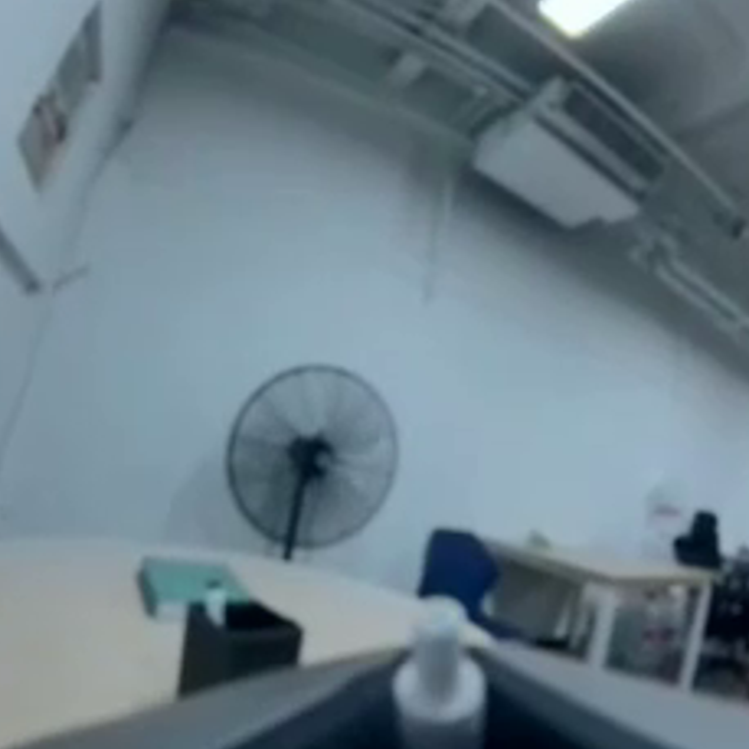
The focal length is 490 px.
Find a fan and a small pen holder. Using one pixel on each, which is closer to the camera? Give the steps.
Fan: at (312, 446), depth ≈ 202.5 cm
Small pen holder: at (253, 642), depth ≈ 40.8 cm
Compare the depths: 40.8 < 202.5
Answer: small pen holder
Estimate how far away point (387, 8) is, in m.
1.909
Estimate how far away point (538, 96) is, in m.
2.256
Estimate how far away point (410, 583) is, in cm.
252.2
